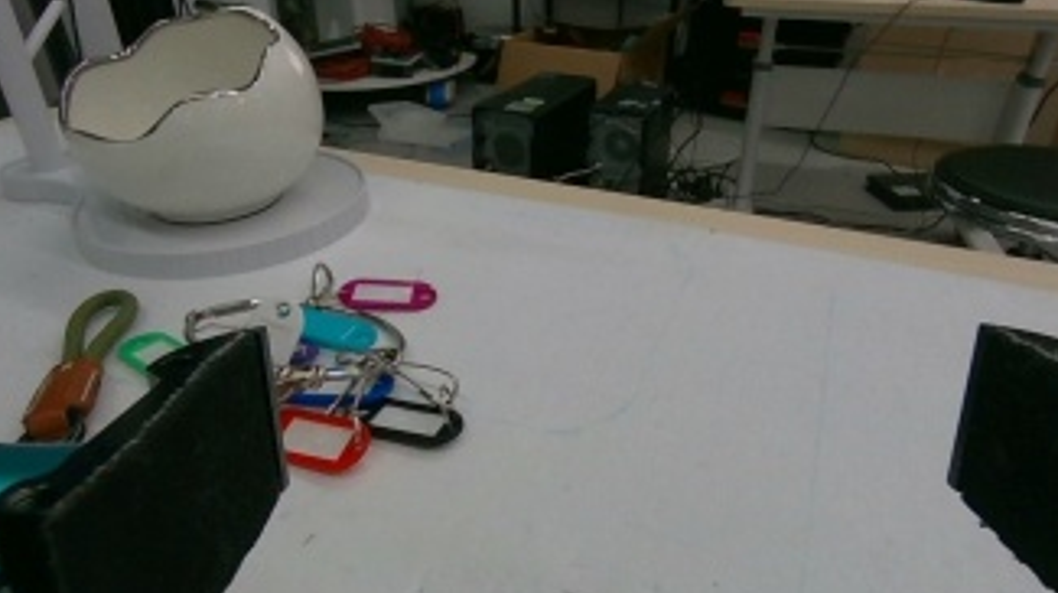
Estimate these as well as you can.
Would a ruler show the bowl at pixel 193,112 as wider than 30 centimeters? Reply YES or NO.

NO

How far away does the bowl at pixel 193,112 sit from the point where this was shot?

~33.9 centimeters

